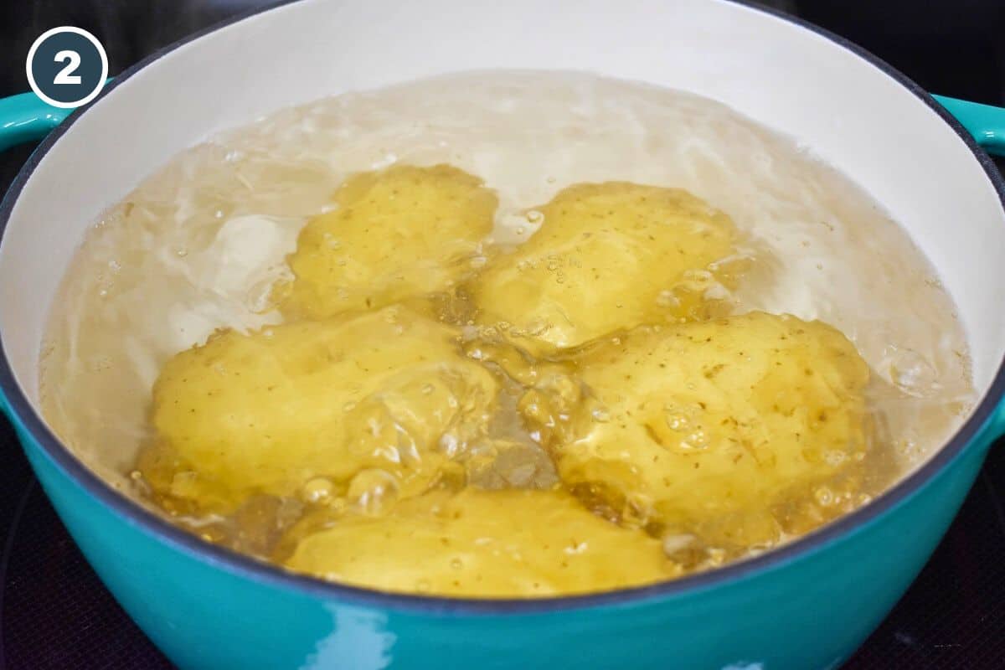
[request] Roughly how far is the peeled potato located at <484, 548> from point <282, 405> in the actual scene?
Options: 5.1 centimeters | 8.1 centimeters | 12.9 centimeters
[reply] 8.1 centimeters
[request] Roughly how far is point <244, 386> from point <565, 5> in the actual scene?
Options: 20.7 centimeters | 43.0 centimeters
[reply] 20.7 centimeters
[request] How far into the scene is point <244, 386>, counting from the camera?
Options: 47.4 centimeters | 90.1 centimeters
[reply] 47.4 centimeters
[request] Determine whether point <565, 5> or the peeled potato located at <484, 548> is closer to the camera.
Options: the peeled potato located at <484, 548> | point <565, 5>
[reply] the peeled potato located at <484, 548>
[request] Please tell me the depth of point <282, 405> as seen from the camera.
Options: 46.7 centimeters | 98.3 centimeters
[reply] 46.7 centimeters
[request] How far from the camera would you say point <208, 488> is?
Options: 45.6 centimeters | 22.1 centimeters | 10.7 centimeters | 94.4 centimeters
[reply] 45.6 centimeters
